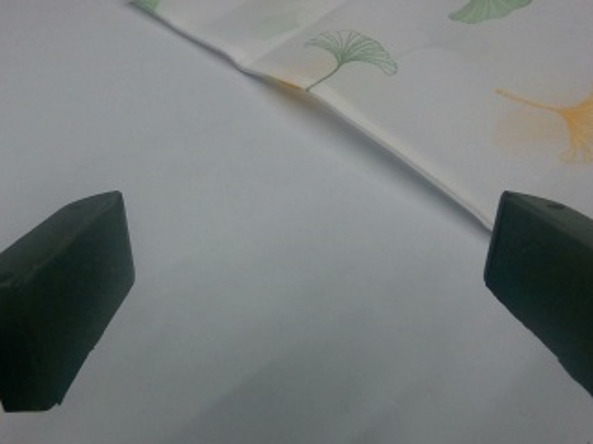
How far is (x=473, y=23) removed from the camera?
10.40 inches

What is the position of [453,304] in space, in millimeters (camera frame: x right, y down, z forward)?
(56, 30, 145)

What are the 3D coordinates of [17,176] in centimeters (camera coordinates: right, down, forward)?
(-13.8, -2.3, 19.4)

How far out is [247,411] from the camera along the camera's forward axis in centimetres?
12.3

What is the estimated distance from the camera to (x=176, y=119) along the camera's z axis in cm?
22.2

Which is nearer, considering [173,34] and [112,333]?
[112,333]

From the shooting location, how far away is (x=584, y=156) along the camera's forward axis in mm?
190

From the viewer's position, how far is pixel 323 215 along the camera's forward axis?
0.174 meters

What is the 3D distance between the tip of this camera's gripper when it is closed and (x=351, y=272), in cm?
5.6

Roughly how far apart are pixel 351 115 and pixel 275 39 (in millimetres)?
106

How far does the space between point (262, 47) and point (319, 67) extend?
0.062m

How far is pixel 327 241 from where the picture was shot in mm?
165

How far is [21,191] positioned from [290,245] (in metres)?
0.134

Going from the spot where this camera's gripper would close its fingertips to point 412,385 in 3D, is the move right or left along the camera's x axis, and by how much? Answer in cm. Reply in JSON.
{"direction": "right", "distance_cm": 3.5}

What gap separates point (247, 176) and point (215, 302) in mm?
67

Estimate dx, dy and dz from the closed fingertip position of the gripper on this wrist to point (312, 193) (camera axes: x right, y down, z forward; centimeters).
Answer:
(0.6, -0.8, 7.5)

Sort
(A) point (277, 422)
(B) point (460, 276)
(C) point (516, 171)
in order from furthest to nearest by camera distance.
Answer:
(C) point (516, 171), (B) point (460, 276), (A) point (277, 422)

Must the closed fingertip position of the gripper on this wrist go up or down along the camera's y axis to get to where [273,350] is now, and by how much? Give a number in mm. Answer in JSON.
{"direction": "down", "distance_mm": 48}

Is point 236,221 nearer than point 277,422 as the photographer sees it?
No

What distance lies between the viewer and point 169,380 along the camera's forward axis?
129mm

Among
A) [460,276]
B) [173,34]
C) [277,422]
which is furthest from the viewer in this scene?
[173,34]

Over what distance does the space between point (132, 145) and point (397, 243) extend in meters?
0.143

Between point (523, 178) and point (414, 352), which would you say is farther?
point (523, 178)

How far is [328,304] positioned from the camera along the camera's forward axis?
5.76 inches

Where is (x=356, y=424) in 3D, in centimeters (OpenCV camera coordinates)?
(1.8, 6.1, 12.0)

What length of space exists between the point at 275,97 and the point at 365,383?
0.551 feet

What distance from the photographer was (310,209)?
17.6cm
